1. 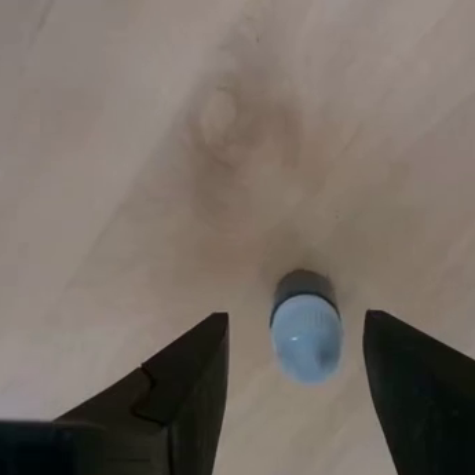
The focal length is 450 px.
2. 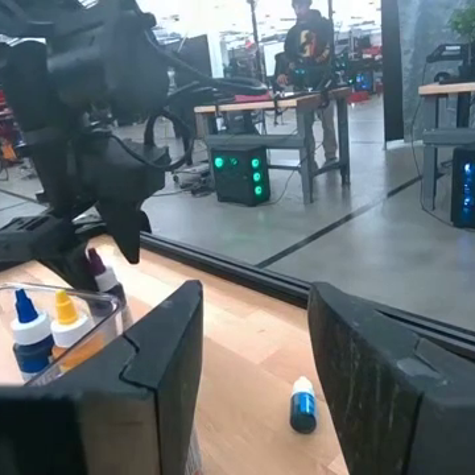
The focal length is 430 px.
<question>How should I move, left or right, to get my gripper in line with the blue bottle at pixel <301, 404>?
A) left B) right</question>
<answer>B</answer>
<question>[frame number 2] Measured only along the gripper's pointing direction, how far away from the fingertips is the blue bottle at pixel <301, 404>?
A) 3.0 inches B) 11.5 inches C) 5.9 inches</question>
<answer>C</answer>
